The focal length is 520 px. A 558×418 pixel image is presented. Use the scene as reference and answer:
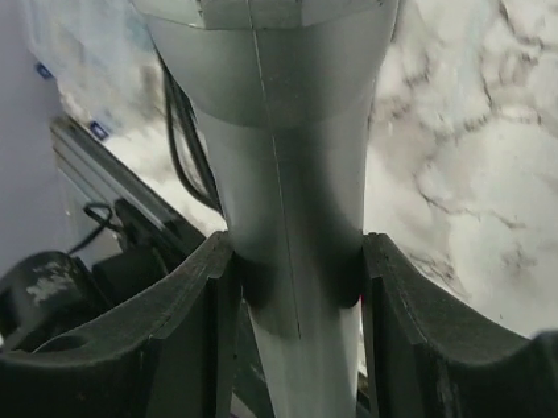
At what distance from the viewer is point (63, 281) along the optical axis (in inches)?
17.95

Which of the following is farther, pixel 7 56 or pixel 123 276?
pixel 7 56

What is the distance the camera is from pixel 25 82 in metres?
0.65

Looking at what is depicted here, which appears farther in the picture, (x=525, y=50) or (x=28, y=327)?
(x=28, y=327)

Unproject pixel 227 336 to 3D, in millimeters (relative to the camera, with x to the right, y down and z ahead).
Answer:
(-11, 28, 116)

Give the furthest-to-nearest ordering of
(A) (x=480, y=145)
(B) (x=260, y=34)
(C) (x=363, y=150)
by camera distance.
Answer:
(A) (x=480, y=145) > (C) (x=363, y=150) > (B) (x=260, y=34)

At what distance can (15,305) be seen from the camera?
450 millimetres

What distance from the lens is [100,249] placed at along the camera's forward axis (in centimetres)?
64.0

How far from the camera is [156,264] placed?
515 millimetres

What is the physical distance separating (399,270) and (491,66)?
0.440 feet

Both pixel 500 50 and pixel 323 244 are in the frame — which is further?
pixel 500 50

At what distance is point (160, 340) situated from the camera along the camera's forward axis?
0.08 metres

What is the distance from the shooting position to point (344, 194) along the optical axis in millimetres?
109

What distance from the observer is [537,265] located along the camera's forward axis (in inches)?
8.56

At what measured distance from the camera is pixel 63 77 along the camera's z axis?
478 millimetres

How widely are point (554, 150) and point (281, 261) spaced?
13.6 centimetres

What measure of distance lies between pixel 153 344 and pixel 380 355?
45mm

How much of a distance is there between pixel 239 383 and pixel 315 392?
35.4 centimetres

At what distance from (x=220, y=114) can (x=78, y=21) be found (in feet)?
1.26

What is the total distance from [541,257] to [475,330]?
162 millimetres

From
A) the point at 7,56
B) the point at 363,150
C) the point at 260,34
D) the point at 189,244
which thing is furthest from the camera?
the point at 7,56

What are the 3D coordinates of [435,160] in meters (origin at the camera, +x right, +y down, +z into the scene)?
(0.075, -0.023, 0.240)

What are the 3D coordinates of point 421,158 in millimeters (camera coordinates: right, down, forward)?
(70, -24, 247)
